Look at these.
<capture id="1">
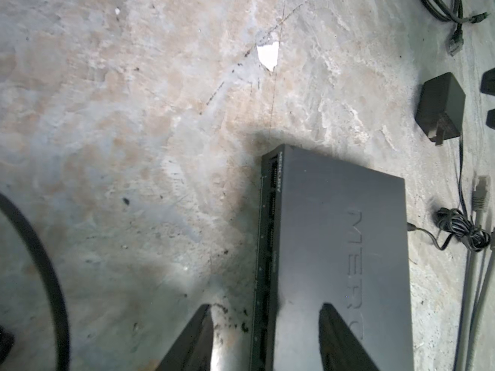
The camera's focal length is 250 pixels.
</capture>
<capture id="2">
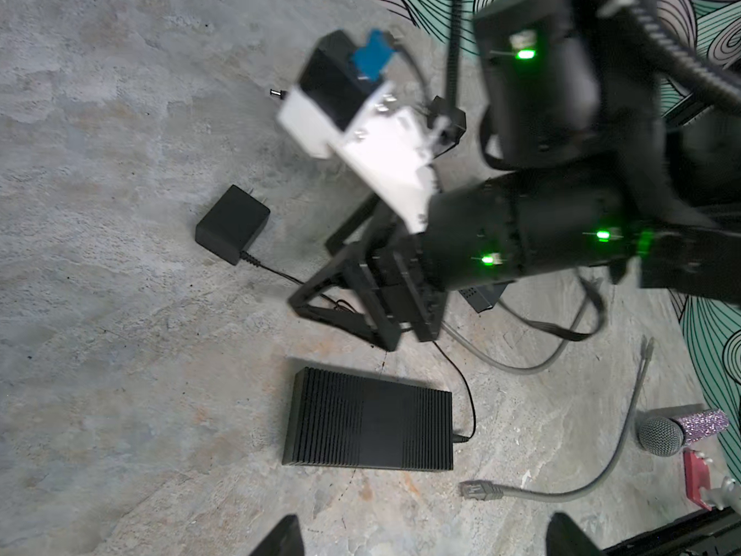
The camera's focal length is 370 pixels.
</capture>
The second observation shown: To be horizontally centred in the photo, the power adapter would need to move right.
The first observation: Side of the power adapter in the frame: right.
